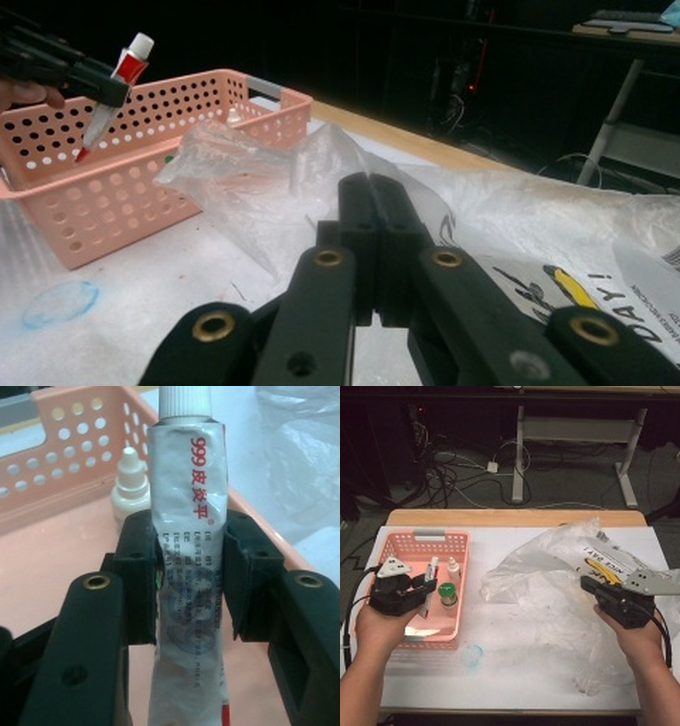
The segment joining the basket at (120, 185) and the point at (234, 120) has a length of 27.3 cm.
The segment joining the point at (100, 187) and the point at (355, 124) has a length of 38.9 cm.
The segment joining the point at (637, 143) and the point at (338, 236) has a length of 162.9 cm.
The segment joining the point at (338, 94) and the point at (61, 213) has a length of 135.8 cm.
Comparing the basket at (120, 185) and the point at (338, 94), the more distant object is the point at (338, 94).
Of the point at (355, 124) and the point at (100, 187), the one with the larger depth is the point at (355, 124).
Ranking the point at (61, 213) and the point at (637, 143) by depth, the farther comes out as the point at (637, 143).
